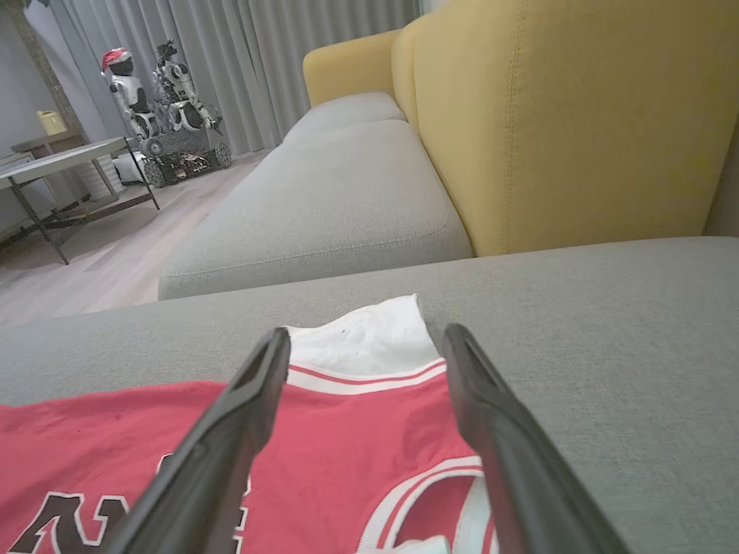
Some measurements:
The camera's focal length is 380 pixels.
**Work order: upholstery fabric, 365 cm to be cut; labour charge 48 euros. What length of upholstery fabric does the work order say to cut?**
365 cm

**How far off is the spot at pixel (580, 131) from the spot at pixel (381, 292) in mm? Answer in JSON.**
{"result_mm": 317}

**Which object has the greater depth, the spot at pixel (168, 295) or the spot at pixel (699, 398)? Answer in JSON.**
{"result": "spot at pixel (168, 295)"}

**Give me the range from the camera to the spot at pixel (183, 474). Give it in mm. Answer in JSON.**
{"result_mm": 61}

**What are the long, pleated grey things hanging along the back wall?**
Curtains

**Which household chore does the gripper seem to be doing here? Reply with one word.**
Tidying

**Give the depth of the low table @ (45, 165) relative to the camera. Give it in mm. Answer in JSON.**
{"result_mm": 1760}

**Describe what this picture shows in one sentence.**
A gripper reaches toward a red and white sports jersey lying on a grey and yellow sofa, with a table and robots in the background.

